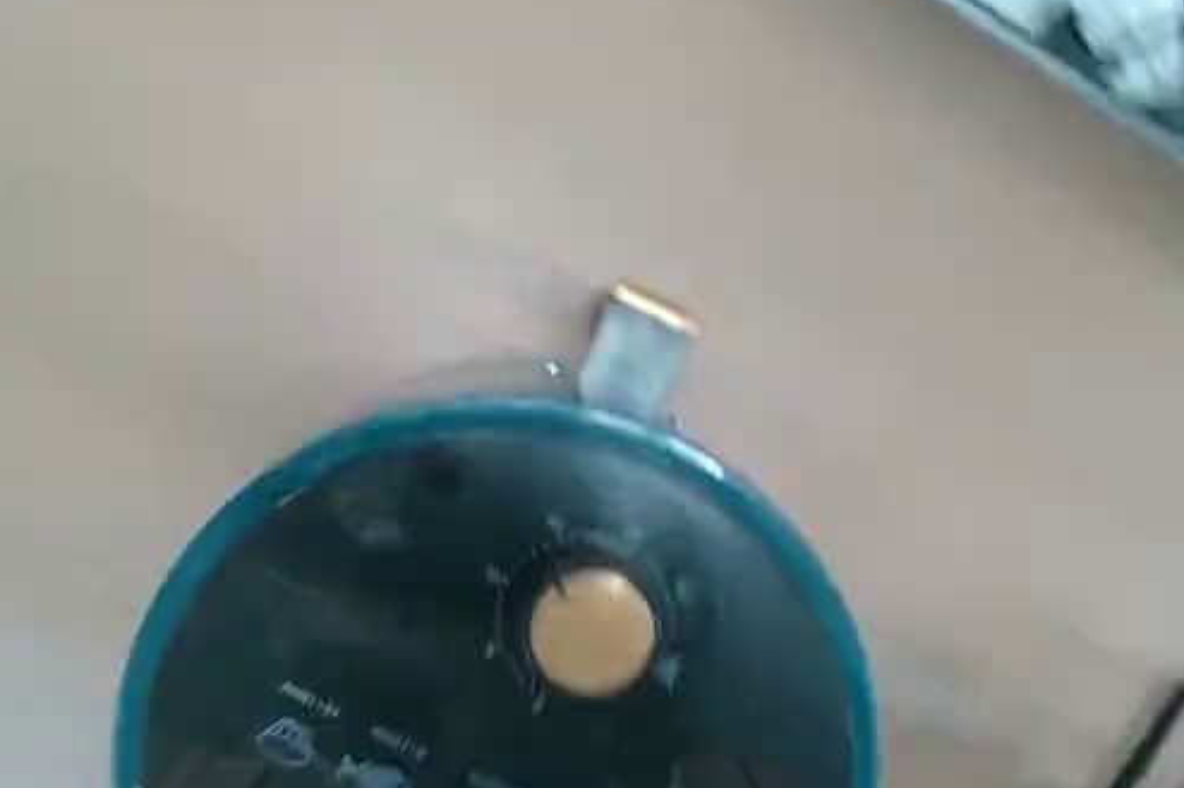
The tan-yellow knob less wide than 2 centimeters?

no

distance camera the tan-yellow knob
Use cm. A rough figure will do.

23

